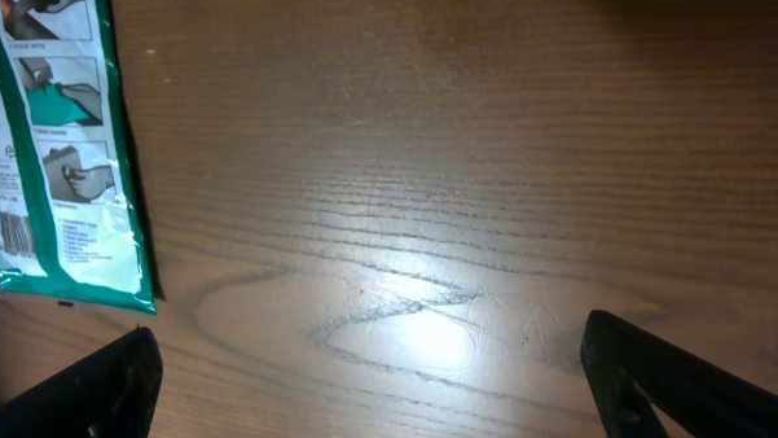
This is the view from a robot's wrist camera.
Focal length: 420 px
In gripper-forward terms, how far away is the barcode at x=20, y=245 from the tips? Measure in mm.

178 millimeters

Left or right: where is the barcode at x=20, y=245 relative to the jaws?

Left

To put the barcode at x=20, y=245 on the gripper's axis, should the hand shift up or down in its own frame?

Down

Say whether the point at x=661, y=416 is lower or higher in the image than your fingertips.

Lower

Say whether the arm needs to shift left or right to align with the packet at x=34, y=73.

Left

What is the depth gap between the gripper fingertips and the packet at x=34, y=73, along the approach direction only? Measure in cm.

17.4 centimeters

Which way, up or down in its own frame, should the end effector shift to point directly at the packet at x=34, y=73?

Up

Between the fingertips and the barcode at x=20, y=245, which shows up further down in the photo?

The fingertips

